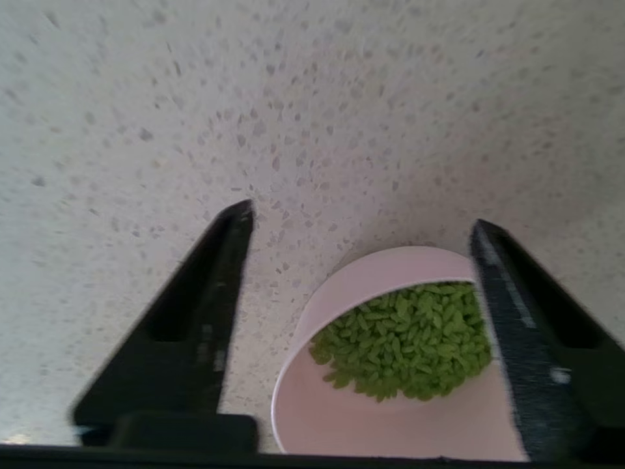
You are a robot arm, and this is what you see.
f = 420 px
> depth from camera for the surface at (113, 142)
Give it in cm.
15.5 cm
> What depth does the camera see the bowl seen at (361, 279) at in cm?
15.8 cm
